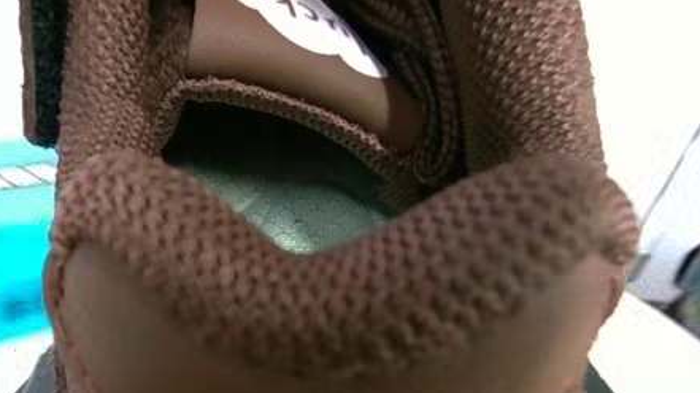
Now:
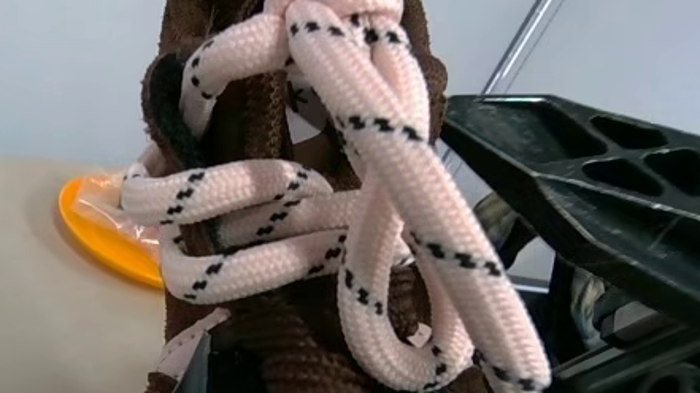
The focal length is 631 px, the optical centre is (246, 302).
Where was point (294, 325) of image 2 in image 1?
moved
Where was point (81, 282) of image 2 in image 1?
hidden
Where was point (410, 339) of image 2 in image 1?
moved
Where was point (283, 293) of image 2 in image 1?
moved
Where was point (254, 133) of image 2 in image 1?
moved
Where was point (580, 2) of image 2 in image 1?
out of view
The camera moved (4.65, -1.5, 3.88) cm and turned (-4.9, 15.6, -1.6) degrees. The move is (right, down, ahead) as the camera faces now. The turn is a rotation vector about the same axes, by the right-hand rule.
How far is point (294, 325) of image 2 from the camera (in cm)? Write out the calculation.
Match in image 1: it moved, so can't triangulate
Depth ~ 7.2 cm
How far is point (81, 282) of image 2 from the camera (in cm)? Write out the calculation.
Match in image 1: hidden, so can't triangulate
Depth ~ 47.0 cm
